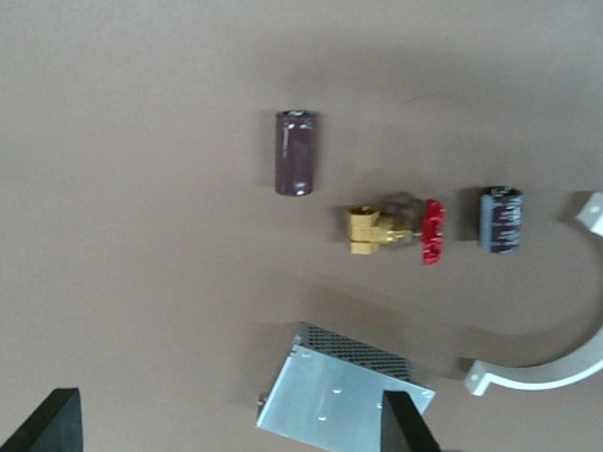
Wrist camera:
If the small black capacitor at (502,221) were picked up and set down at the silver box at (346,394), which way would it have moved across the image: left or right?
Left
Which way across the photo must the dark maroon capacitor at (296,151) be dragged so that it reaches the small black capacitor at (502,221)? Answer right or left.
Right
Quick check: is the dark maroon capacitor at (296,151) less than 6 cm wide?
Yes
